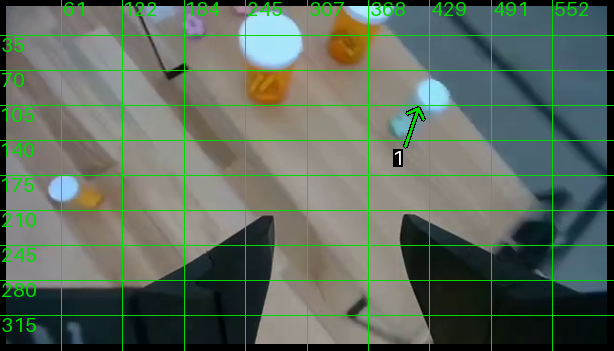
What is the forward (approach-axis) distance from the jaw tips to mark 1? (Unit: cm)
15.0 centimetres.

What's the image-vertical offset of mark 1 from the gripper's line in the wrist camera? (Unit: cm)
Up 2.2 centimetres.

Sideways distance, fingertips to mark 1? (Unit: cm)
Right 7.6 centimetres.

